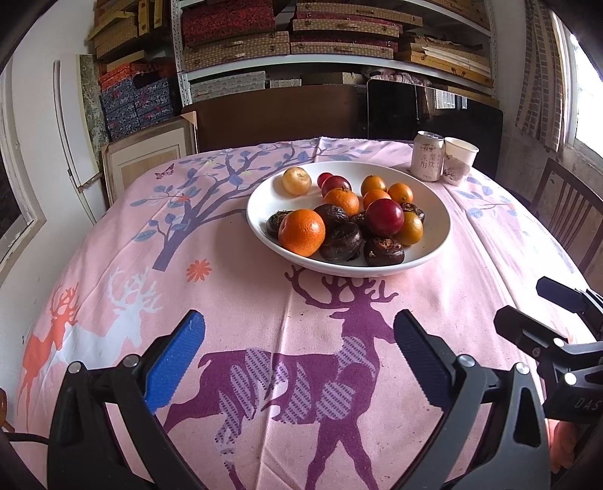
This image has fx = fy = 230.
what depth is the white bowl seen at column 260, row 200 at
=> About 29.8 centimetres.
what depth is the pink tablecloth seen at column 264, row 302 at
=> About 20.8 centimetres.
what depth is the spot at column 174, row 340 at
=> About 8.0 centimetres.
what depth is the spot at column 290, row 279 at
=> About 22.7 centimetres.
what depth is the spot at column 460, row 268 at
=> About 22.0 centimetres.
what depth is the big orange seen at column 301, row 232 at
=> About 20.2 centimetres.
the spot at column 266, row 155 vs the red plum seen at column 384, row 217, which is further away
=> The spot at column 266, row 155.
